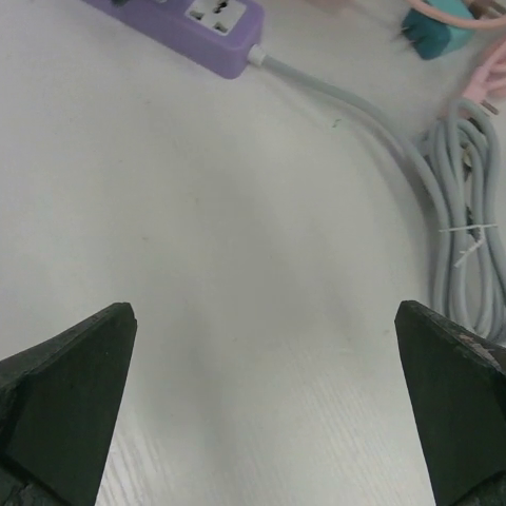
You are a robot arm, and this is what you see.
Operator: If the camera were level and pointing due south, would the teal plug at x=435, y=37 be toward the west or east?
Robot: West.
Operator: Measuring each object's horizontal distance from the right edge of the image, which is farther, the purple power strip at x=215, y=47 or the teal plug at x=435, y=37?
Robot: The purple power strip.
